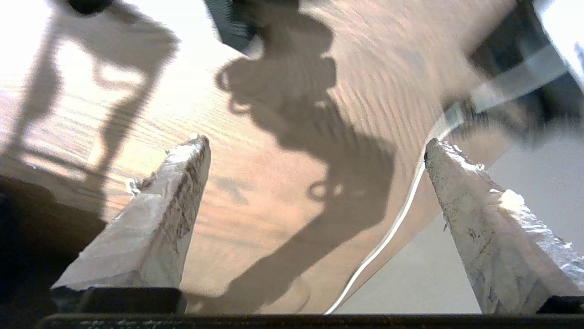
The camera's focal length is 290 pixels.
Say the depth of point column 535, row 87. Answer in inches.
Looks like 16.2 inches.
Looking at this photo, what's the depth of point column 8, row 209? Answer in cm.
I'd say 38.1 centimetres.
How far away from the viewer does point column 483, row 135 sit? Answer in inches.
It's roughly 18.8 inches from the lens.
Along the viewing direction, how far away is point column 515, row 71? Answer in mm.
Close to 406 millimetres.
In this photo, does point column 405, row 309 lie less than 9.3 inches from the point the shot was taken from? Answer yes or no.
No
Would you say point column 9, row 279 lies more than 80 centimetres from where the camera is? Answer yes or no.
No
